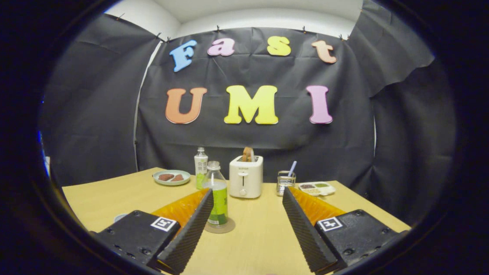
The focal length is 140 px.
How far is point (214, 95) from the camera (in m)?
0.843
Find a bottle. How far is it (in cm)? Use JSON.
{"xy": [217, 198], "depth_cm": 28.3}
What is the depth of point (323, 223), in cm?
6.3
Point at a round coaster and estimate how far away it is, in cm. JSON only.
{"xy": [222, 229], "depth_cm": 28.0}
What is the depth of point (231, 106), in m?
0.834
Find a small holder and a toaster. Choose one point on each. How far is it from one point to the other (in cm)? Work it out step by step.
Small holder: at (285, 182), depth ≈ 55.4 cm
Toaster: at (246, 176), depth ≈ 51.5 cm
Difference across the image ≈ 17.5 cm
Depth difference = 55.4 - 51.5 = 3.9 cm
Distance = sqrt(difference across the image^2 + depth difference^2) = sqrt(17.5^2 + 3.9^2) = 17.9 cm
